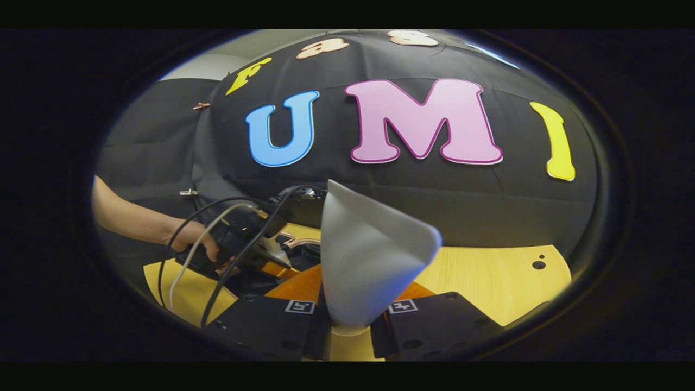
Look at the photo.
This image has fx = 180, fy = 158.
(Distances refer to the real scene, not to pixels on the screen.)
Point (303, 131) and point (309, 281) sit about 0.50 metres from each other.
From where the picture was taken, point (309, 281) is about 0.11 metres away.
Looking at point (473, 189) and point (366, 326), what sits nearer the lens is point (366, 326).
